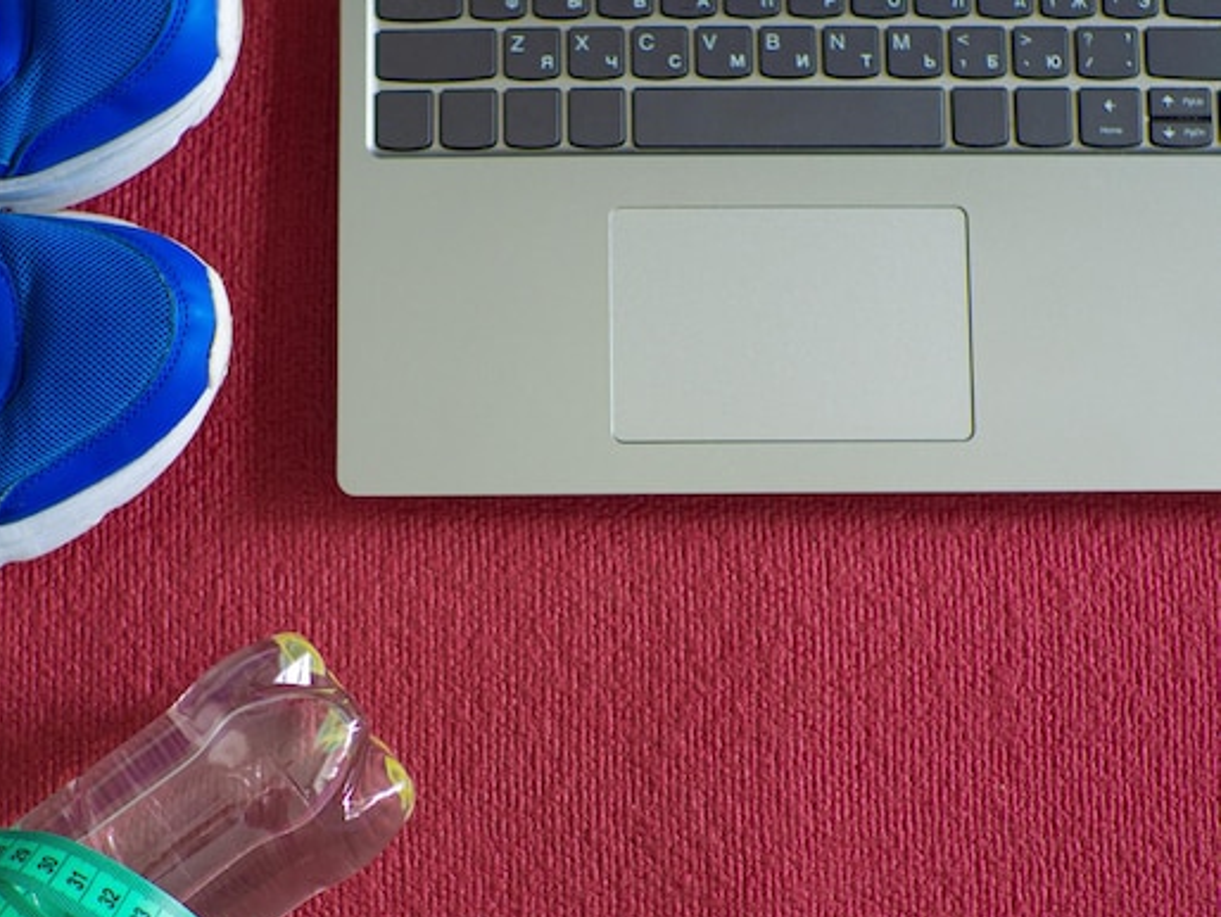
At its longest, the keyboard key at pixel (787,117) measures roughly 91 mm.
